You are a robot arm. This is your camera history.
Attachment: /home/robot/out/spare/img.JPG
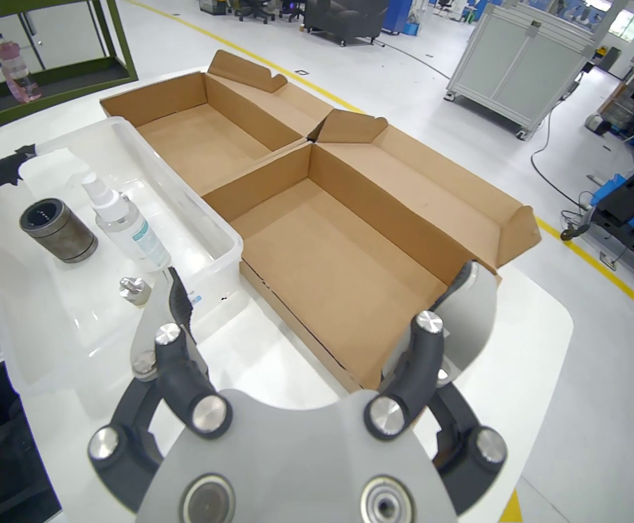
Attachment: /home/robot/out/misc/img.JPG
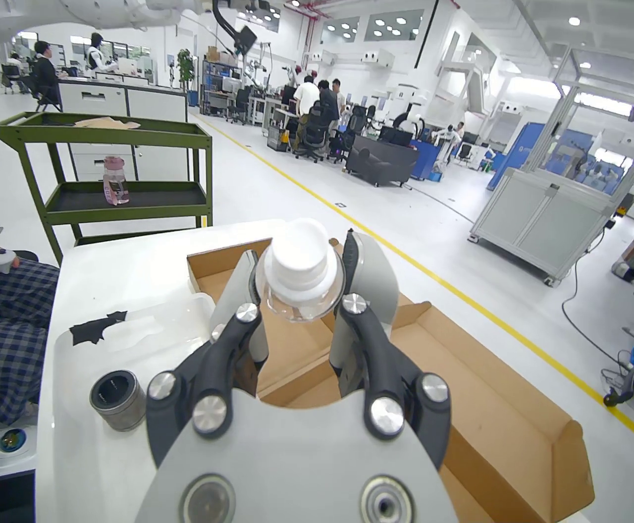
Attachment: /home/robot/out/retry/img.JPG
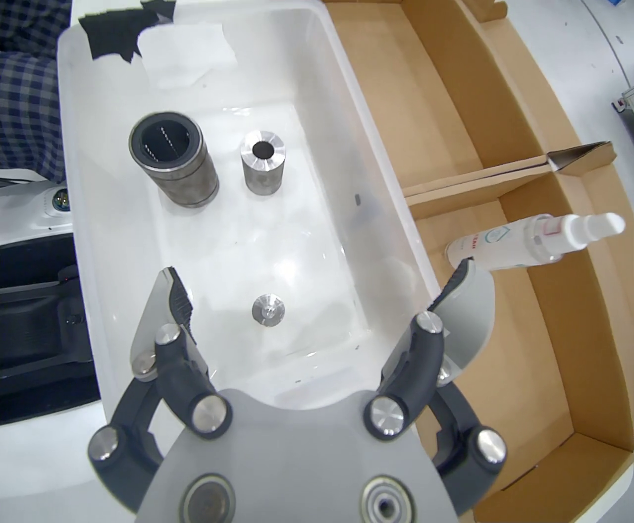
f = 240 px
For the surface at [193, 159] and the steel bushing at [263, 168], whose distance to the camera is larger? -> Of the surface at [193, 159] and the steel bushing at [263, 168], the one farther from the camera is the steel bushing at [263, 168].
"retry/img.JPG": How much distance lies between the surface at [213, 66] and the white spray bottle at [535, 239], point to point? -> In the real scene, the surface at [213, 66] and the white spray bottle at [535, 239] are separated by 0.30m, point to point.
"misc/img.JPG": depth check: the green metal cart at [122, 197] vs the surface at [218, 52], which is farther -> Of the green metal cart at [122, 197] and the surface at [218, 52], the camera is farther from the surface at [218, 52].
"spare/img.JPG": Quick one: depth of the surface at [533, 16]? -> The z-distance from the camera to the surface at [533, 16] is 1.48m.
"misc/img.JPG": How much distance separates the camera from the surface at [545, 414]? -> The estimated depth of the surface at [545, 414] from the camera is 0.37m.
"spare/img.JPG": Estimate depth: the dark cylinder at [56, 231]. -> The distance between the lens and the dark cylinder at [56, 231] is 0.26m.
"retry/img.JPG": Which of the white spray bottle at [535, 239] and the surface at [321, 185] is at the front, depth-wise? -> Of the white spray bottle at [535, 239] and the surface at [321, 185], the camera is closer to the white spray bottle at [535, 239].
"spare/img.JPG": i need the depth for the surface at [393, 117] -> As far as I can tell, the surface at [393, 117] is 1.86m from the camera.
